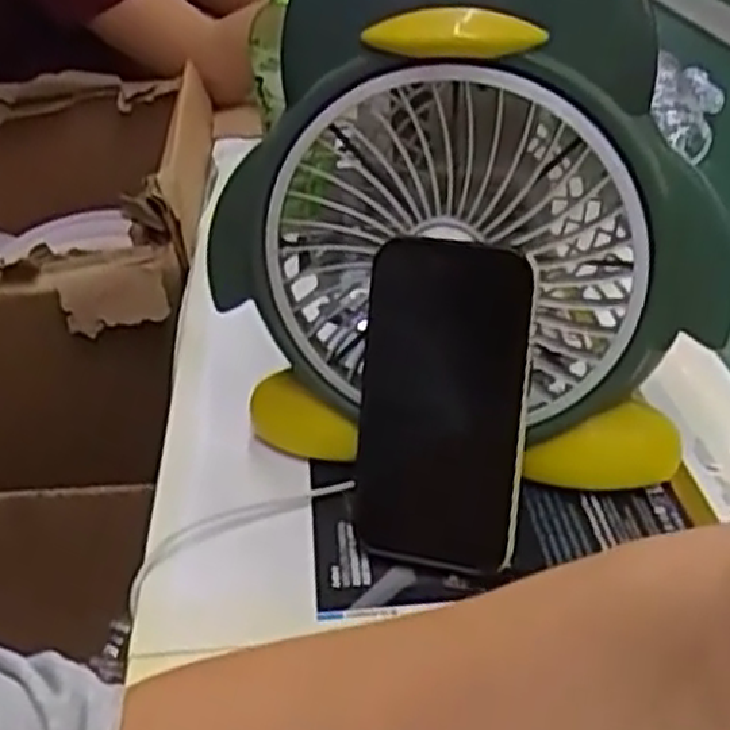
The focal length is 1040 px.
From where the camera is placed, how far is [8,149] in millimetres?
1170

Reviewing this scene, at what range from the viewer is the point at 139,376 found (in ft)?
2.60

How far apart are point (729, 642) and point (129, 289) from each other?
651mm

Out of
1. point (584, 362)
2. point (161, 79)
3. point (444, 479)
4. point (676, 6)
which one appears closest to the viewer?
point (584, 362)

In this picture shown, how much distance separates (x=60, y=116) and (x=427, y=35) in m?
0.82

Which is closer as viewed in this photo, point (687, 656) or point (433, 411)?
point (687, 656)

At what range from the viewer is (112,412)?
2.575 ft

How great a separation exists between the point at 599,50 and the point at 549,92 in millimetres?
101

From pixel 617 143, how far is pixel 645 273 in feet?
0.21

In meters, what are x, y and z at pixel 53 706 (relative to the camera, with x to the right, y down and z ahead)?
(-0.087, 0.095, 0.294)

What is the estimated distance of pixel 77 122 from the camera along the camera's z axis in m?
1.16

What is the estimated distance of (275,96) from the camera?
0.78m

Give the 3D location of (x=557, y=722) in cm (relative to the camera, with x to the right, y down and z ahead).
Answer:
(4.1, 7.6, 22.7)

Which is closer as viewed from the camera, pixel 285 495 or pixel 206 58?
pixel 285 495

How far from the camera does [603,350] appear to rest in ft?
1.67

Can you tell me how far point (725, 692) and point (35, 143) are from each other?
1.11m

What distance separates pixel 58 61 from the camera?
114.1cm

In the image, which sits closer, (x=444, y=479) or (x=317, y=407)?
(x=317, y=407)

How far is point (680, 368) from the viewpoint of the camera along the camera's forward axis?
617mm

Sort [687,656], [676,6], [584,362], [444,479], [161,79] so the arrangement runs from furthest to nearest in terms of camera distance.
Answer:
[676,6] → [161,79] → [444,479] → [584,362] → [687,656]

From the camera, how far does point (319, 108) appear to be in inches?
19.36

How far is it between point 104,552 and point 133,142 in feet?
1.83

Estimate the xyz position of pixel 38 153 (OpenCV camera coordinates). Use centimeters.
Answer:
(-37.1, -24.1, 116.7)
